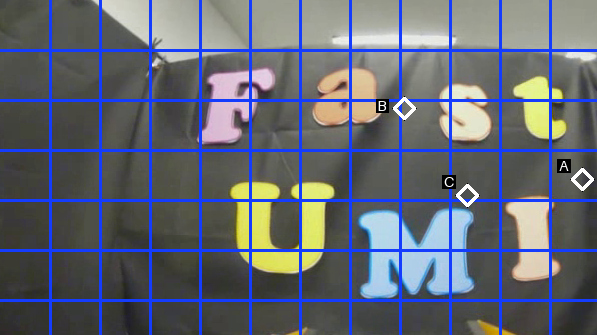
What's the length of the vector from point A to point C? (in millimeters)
482 millimetres or so.

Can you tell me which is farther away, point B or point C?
Point B is the farther one.

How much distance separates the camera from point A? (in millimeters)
It's 830 millimetres away.

